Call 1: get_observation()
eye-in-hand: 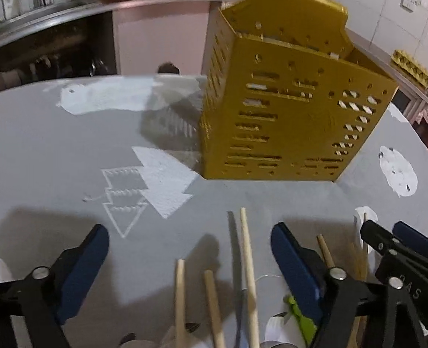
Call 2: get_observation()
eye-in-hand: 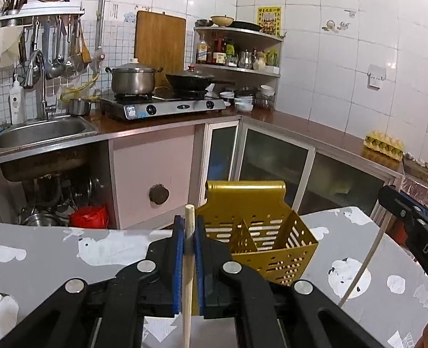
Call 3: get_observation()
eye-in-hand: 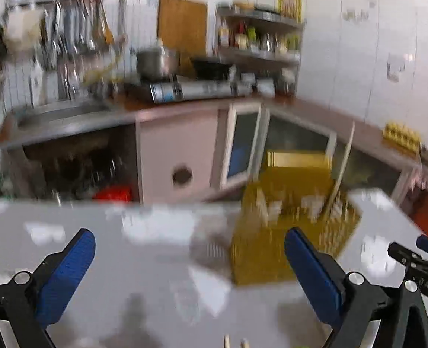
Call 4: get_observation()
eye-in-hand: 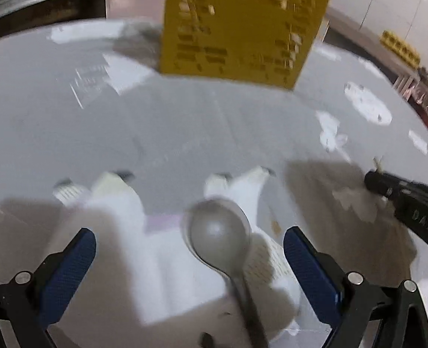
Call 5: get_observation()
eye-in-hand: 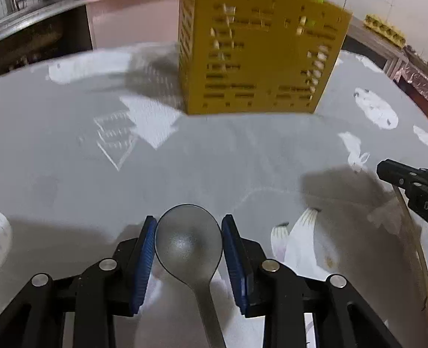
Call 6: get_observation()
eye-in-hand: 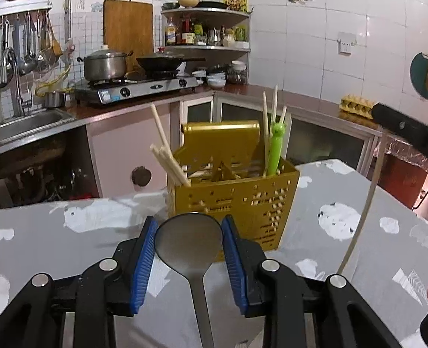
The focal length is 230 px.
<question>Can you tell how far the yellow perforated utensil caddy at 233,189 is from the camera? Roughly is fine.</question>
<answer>around 244 mm</answer>
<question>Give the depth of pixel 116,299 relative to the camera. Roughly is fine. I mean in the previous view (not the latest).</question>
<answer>around 61 mm</answer>
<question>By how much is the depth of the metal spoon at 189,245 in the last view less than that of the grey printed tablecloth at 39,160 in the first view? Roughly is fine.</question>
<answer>60 mm</answer>
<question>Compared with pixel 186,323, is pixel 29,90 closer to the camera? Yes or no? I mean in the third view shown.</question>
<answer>no</answer>
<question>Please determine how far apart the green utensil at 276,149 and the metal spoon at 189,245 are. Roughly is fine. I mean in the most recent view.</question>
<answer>around 219 mm</answer>
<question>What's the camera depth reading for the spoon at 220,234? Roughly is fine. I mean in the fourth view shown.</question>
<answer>around 128 mm</answer>
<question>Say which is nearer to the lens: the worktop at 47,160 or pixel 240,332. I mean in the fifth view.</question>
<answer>pixel 240,332</answer>
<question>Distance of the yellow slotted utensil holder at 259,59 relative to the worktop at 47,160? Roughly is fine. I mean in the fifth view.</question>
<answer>around 203 mm</answer>
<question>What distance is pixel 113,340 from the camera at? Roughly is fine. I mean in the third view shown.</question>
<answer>around 193 mm</answer>
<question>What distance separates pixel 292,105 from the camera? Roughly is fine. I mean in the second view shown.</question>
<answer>around 1820 mm</answer>
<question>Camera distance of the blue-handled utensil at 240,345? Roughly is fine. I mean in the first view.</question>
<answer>around 124 mm</answer>
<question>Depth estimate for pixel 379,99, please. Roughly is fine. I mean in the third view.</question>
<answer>around 1337 mm</answer>
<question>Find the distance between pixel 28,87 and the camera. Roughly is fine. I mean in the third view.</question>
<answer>around 918 mm</answer>
